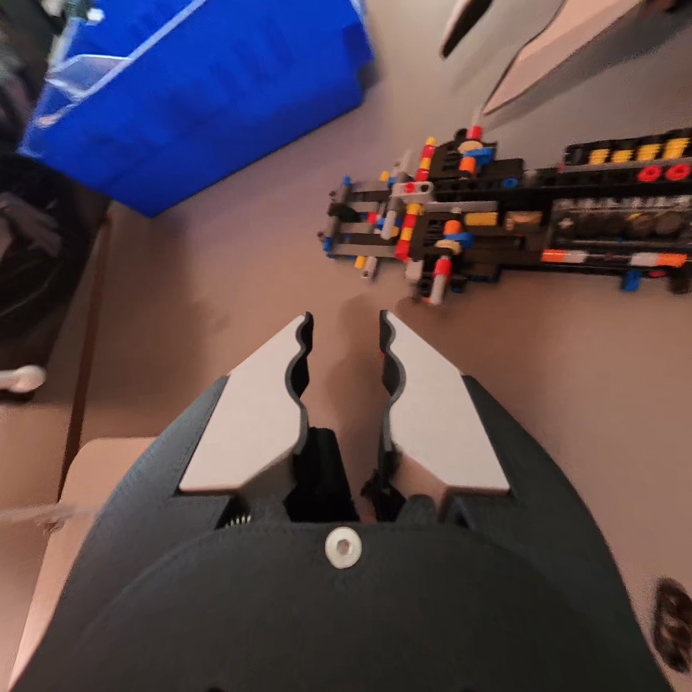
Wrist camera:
Input: whats closer to the camera point (x=340, y=662) or the brown table at (x=224, y=299)
Output: Comparing point (x=340, y=662) with the brown table at (x=224, y=299), the nearer to the camera is point (x=340, y=662).
Input: Report the depth value at point (x=626, y=516).
Output: From where the picture was taken, point (x=626, y=516) is about 4.5 inches away.
Input: Depth to point (x=373, y=100), please.
Output: Point (x=373, y=100) is at a depth of 9.6 inches.
Input: Which is further into the scene, point (x=350, y=255) or point (x=119, y=399)?
Output: When point (x=350, y=255) and point (x=119, y=399) are compared by camera distance, the farther is point (x=119, y=399).
